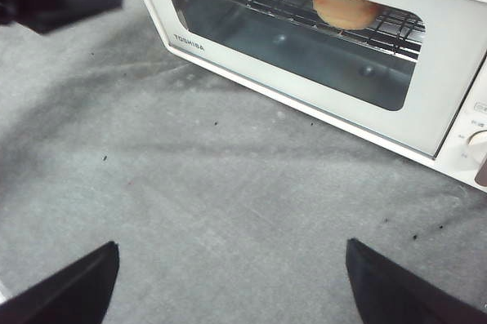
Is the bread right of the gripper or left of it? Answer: right
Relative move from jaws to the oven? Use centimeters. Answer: right by 15.9, up by 2.1, forward by 25.8
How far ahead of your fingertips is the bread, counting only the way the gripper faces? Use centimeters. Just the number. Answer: 19.4
